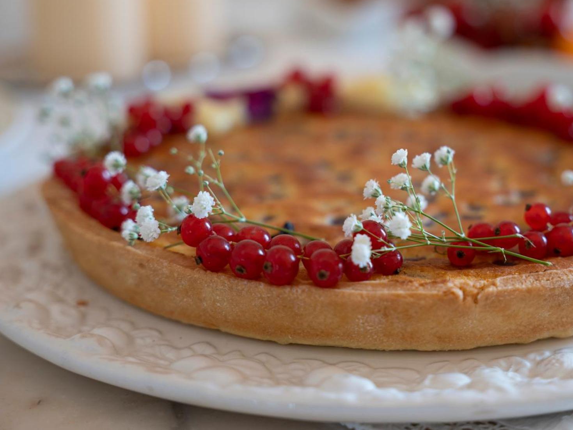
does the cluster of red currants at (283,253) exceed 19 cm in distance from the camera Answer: yep
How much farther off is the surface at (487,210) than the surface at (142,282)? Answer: 6.1 cm
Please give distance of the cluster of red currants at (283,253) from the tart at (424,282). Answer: 4.8 cm
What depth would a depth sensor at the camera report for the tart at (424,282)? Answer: 38.3 cm
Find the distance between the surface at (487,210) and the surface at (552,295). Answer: 7.9 cm
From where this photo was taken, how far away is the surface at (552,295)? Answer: 38.3 cm
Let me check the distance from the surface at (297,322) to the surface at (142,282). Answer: 5.9 cm
